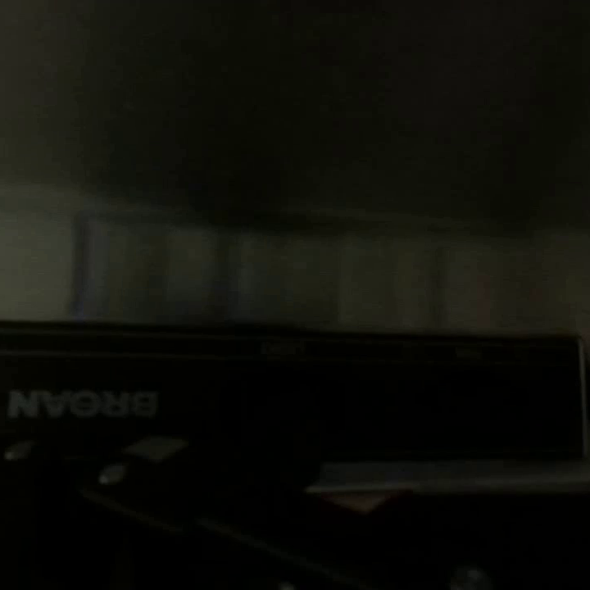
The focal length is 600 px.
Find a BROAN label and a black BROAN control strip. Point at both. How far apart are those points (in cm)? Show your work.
BROAN label: at (34, 402), depth ≈ 12.3 cm
Black BROAN control strip: at (419, 398), depth ≈ 14.3 cm
Difference in the image plane ≈ 8.2 cm
Depth difference = 14.3 - 12.3 = 2.0 cm
Straight-line distance = sqrt(difference in the image plane^2 + depth difference^2) = sqrt(8.2^2 + 2.0^2) = 8.4 cm
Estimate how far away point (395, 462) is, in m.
0.14
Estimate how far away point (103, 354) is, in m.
0.13
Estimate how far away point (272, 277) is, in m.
0.14
